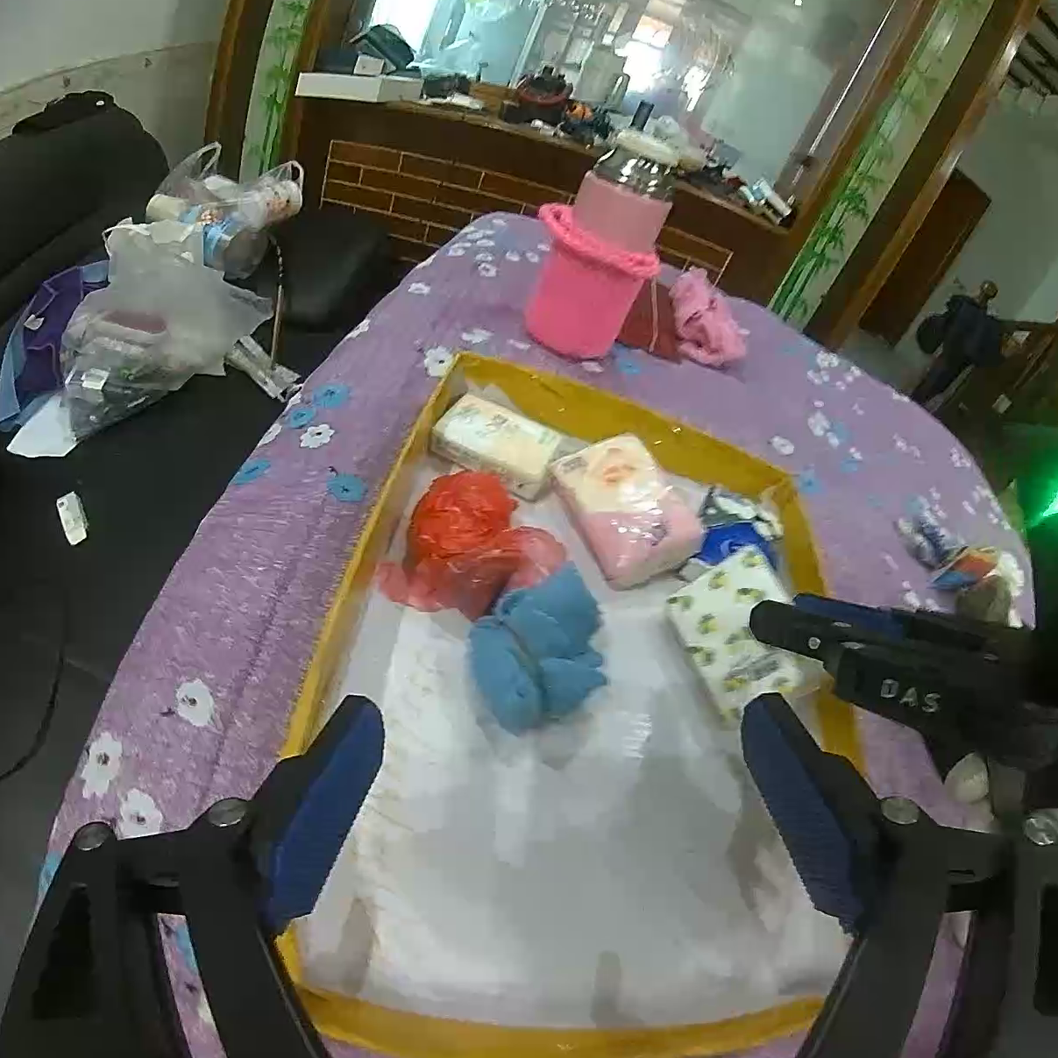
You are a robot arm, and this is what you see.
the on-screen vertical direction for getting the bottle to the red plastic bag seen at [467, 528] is down
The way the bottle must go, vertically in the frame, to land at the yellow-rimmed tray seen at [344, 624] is down.
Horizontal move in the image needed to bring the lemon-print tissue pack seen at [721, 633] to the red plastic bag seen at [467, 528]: left.
